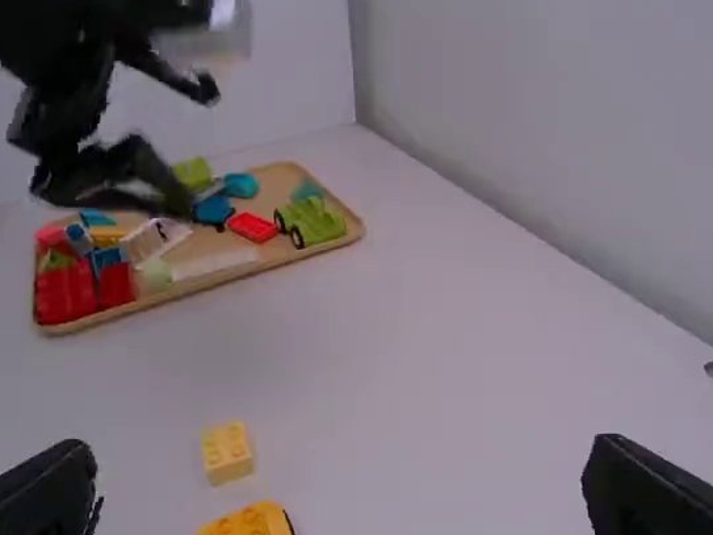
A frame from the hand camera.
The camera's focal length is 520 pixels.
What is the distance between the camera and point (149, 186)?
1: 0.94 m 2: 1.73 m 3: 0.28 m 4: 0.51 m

3

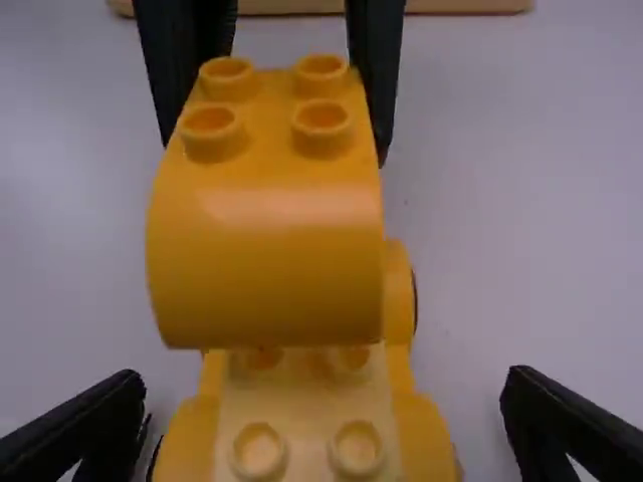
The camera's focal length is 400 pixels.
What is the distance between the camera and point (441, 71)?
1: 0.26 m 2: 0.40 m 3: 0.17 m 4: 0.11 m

1

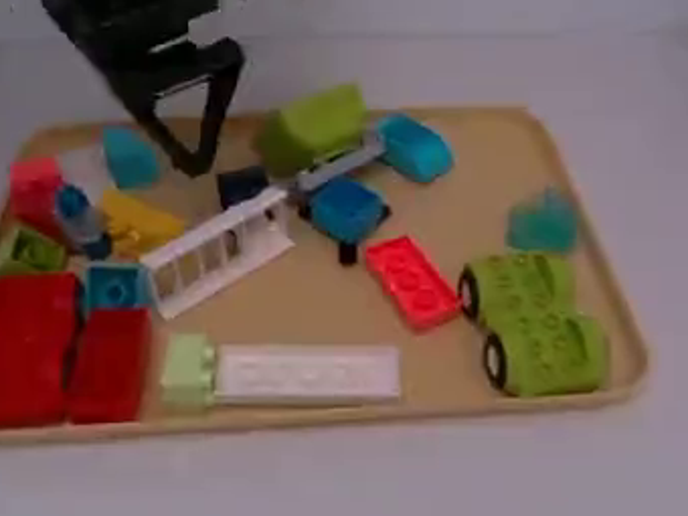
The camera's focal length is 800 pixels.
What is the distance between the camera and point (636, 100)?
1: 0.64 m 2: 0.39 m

1

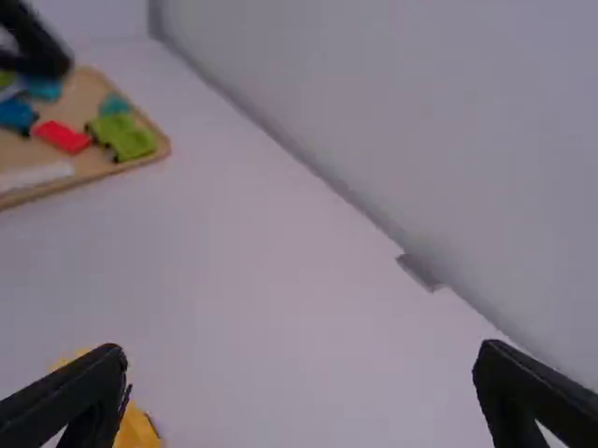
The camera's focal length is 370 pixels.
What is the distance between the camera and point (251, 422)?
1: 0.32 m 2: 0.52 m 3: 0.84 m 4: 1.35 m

1

